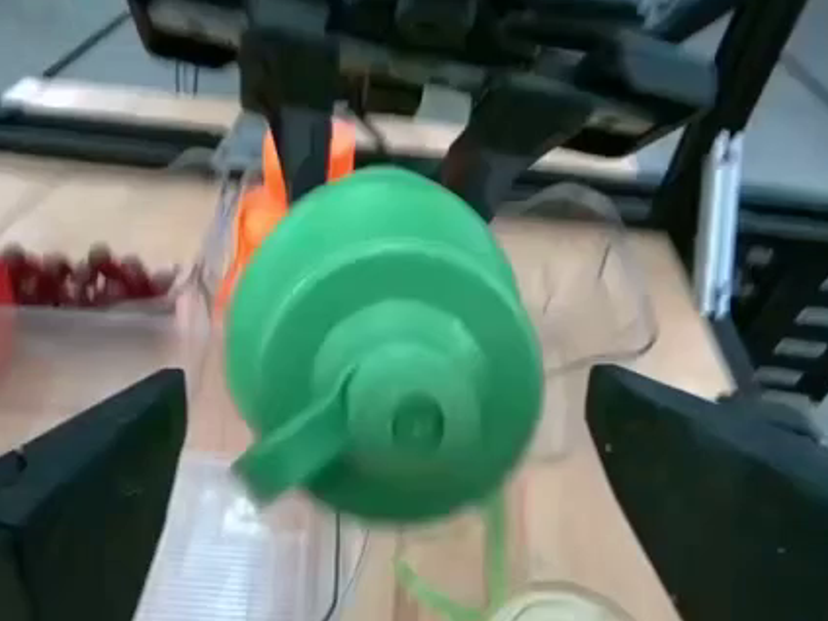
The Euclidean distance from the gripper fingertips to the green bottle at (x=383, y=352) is 7 millimetres.
